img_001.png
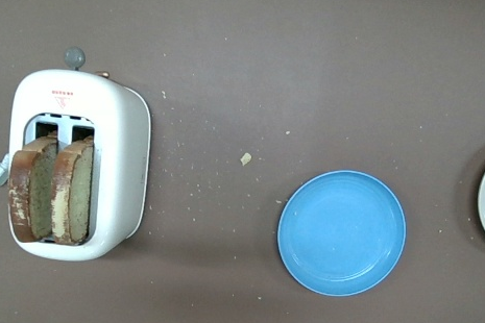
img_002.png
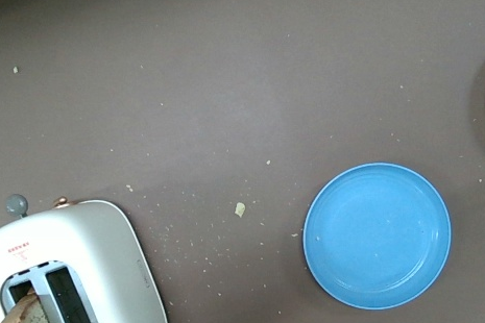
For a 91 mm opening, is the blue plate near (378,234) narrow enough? no
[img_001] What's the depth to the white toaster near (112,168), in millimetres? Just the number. 464
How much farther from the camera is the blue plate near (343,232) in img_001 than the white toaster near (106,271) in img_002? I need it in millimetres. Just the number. 216
